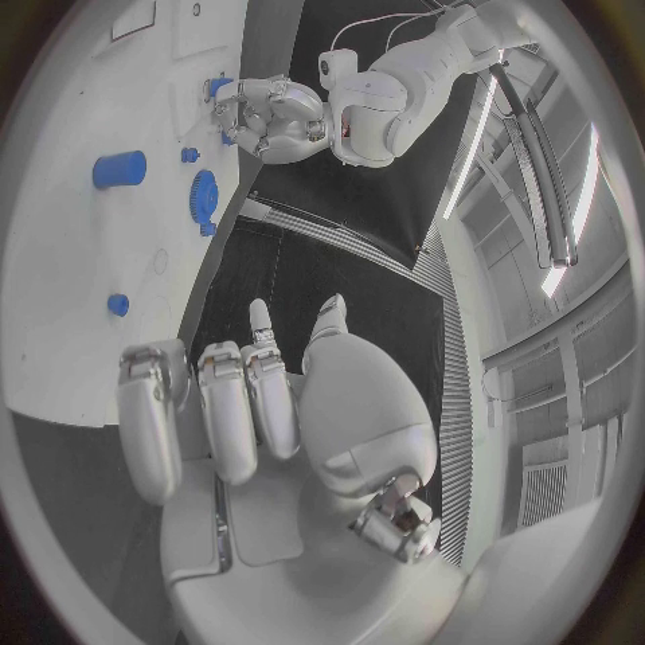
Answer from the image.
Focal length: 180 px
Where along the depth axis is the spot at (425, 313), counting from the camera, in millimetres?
1094 millimetres

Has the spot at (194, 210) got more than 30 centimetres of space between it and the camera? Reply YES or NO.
NO

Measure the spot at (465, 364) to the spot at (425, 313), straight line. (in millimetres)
640 millimetres

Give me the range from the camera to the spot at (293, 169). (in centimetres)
88.8 centimetres

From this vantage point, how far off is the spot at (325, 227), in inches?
42.7 inches

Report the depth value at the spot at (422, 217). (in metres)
1.055 metres

